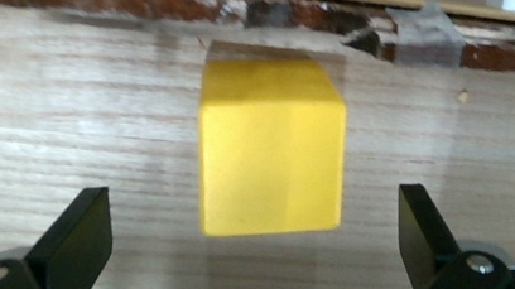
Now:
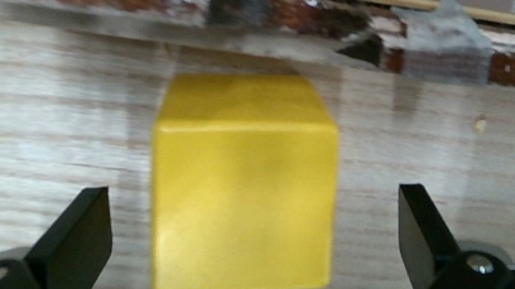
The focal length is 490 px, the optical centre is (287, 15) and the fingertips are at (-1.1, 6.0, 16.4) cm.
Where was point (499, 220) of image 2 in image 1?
[479, 175]
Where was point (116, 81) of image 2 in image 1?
[158, 68]
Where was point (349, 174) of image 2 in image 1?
[353, 140]
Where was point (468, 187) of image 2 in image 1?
[453, 149]
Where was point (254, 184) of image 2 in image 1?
[279, 150]
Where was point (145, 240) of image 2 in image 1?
[185, 198]
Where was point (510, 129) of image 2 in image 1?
[488, 99]
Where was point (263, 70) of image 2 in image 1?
[280, 55]
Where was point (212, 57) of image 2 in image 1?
[237, 46]
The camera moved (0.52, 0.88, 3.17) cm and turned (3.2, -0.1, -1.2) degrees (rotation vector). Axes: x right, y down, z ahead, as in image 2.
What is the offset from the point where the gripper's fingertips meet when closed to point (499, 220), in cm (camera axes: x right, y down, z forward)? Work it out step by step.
Match in image 1: (479, 175)
Lens distortion: small
Corrected for the turn = (479, 175) rotated by (-3.2, 0.1, 1.2) degrees = (480, 210)
Parallax in x = 480 - 499 = -19 px
Pixels from centre = 480 - 287 = 193 px
Depth = (focal length × move right - pixels from centre × move ahead) / parallax = (490 × 0.52 - 193 × 3.17) / (-19) = (254.8 - 611.81) / (-19) = -357.01 / (-19) = 18.8 cm
Right of the camera = (x - centre x) × depth / focal length = (499 - 287) × 18.8 / 490 = 8.1 cm
Down from the camera = (y - centre y) × depth / focal length = (220 - 15) × 18.8 / 490 = 7.9 cm
From the fingertips = (right, down, depth) - fingertips = (8.1, 7.9, 18.8) - (-1.1, 6.0, 16.4) = (9.2, 1.9, 2.4) cm
If I closed now, would that point be between the fingertips? no
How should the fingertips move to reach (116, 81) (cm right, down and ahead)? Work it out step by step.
Match in image 1: (158, 68)
Lens distortion: small
Corrected for the turn = (158, 68) rotated by (-3.2, 0.1, 1.2) degrees = (157, 93)
Parallax in x = 157 - 116 = 41 px
Pixels from centre = 157 - 287 = -130 px
Depth = (focal length × move right - pixels from centre × move ahead) / parallax = (490 × 0.52 - (-130) × 3.17) / 41 = (254.8 - (-412.1)) / 41 = 666.9 / 41 = 16.3 cm
Right of the camera = (x - centre x) × depth / focal length = (116 - 287) × 16.3 / 490 = -5.7 cm
Down from the camera = (y - centre y) × depth / focal length = (81 - 15) × 16.3 / 490 = 2.2 cm
From the fingertips = (right, down, depth) - fingertips = (-5.7, 2.2, 16.3) - (-1.1, 6.0, 16.4) = (-4.6, -3.8, -0.1) cm
If I closed now, would that point be between the fingertips? no
